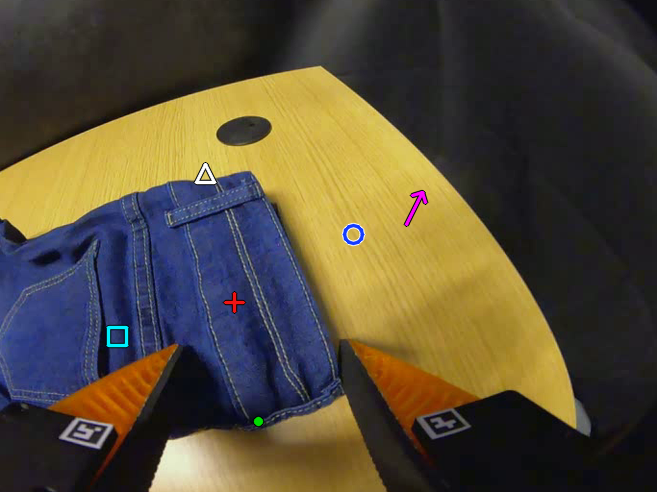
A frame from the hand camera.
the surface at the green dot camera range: 4.7 inches.
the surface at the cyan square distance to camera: 5.1 inches.
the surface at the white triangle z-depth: 9.3 inches.
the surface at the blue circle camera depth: 7.8 inches.
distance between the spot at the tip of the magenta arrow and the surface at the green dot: 7.7 inches.
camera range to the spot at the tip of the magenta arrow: 8.7 inches.
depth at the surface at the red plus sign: 5.7 inches.
